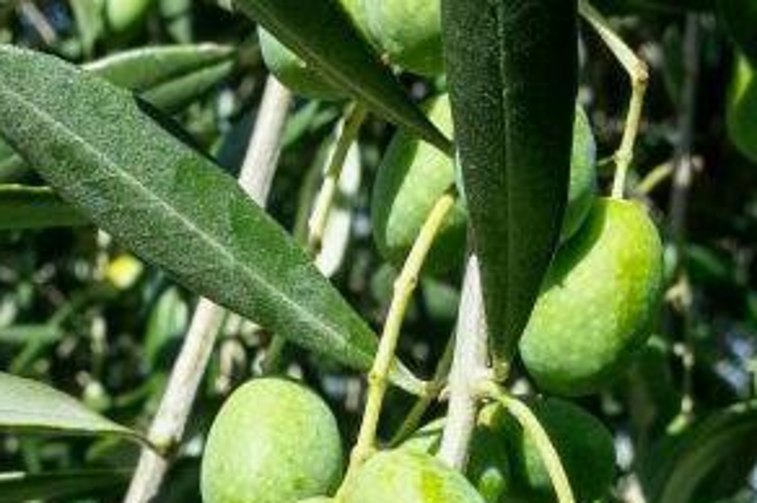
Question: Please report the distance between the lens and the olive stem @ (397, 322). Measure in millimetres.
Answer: 302mm or so.

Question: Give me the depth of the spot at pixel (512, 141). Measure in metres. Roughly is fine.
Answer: I'd estimate 0.28m.

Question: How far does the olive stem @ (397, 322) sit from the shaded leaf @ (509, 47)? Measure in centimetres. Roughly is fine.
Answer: That's roughly 4cm.

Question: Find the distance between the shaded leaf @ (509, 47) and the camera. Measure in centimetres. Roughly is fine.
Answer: It's 28cm away.

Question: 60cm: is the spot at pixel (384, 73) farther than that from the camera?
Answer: Nope

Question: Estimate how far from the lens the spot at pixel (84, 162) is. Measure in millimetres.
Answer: Its depth is about 305mm.

